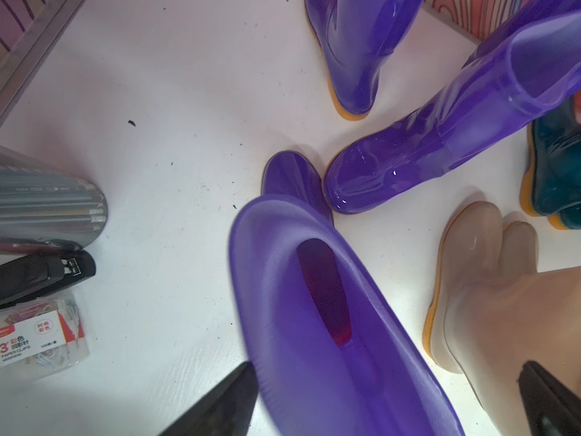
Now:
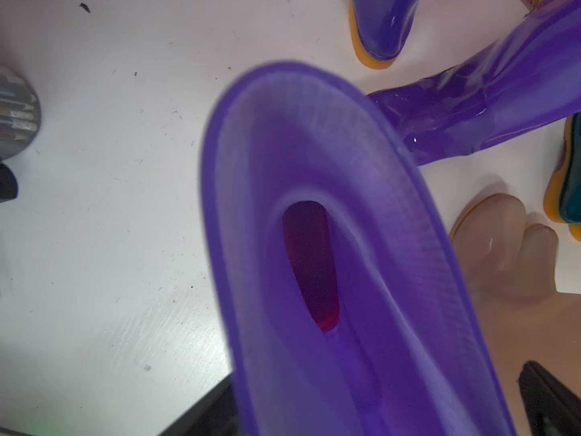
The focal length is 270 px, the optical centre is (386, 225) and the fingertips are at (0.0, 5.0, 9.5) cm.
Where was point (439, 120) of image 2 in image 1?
[410, 154]
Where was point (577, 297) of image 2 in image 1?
[540, 274]
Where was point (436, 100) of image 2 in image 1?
[405, 139]
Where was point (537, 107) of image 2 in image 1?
[482, 134]
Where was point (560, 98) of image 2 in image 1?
[493, 129]
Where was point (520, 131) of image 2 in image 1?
[477, 152]
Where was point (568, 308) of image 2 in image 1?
[532, 286]
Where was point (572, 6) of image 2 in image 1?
[477, 74]
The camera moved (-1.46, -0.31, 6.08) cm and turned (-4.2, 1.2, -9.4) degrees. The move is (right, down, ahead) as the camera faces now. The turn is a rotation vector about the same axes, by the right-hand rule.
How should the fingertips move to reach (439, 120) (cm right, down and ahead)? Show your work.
Same point in image 1: (410, 154)
Lens distortion: small
With the camera's turn undone = (410, 154) rotated by (4.2, -1.2, 9.4) degrees = (418, 137)
Disparity in x = 418 - 439 = -21 px
Pixels from centre = 418 - 386 = 32 px
Depth = (focal length * move right - pixels from centre * move ahead) / disparity = (270 * (-1.46) - 32 * 6.08) / (-21) = (-394.2 - 194.56) / (-21) = -588.76 / (-21) = 28.0 cm
Right of the camera ≈ 5.5 cm
Down from the camera ≈ -10.2 cm
Offset = (right, down, depth) - fingertips = (5.5, -10.2, 28.0) - (0.0, 5.0, 9.5) = (5.5, -15.2, 18.5) cm
Between the fingers? no
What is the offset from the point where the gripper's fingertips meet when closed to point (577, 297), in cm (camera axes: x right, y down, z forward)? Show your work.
Same point in image 1: (540, 274)
Lens distortion: small
With the camera's turn undone = (540, 274) rotated by (4.2, -1.2, 9.4) degrees = (522, 277)
Disparity in x = 522 - 577 = -55 px
Pixels from centre = 522 - 386 = 136 px
Depth = (focal length * move right - pixels from centre * move ahead) / disparity = (270 * (-1.46) - 136 * 6.08) / (-55) = (-394.2 - 826.88) / (-55) = -1221.08 / (-55) = 22.2 cm
Right of the camera ≈ 15.7 cm
Down from the camera ≈ 5.5 cm
Offset = (right, down, depth) - fingertips = (15.7, 5.5, 22.2) - (0.0, 5.0, 9.5) = (15.7, 0.5, 12.7) cm
Between the fingers? no
